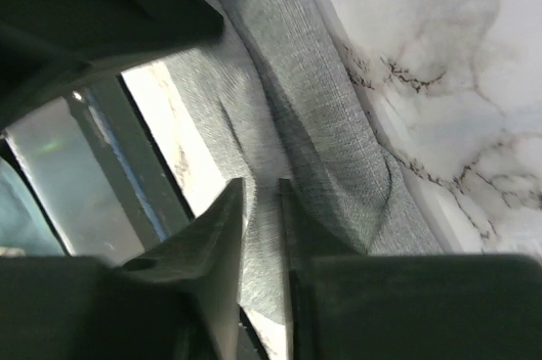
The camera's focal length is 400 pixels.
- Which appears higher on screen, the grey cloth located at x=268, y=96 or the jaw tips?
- the grey cloth located at x=268, y=96
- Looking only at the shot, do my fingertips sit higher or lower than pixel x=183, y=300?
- higher
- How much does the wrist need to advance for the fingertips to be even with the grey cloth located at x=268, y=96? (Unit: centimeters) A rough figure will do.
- 4 cm
